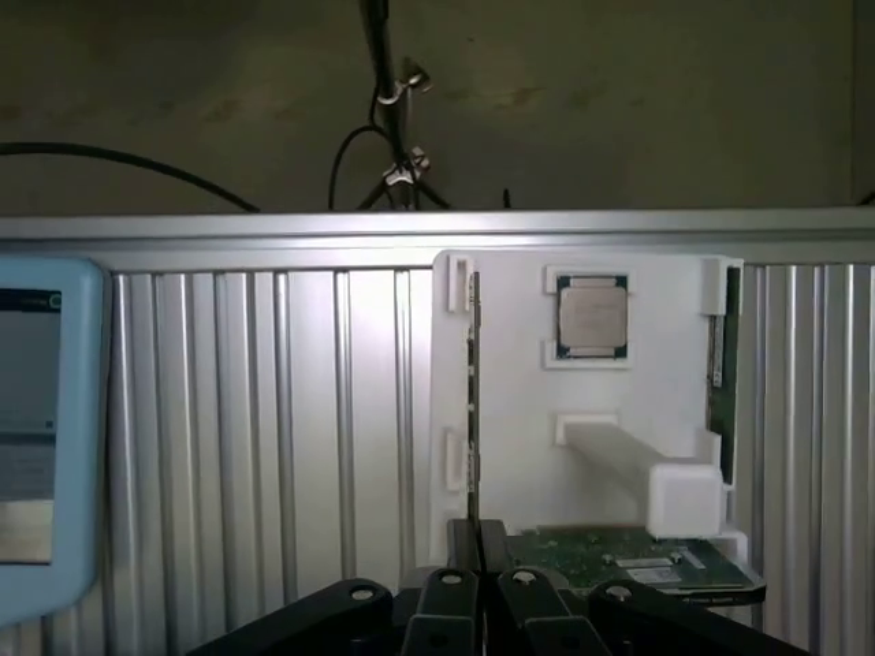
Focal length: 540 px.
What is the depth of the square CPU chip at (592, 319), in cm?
33.3
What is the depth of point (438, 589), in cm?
10.4
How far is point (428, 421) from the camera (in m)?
0.358
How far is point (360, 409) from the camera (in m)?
0.357
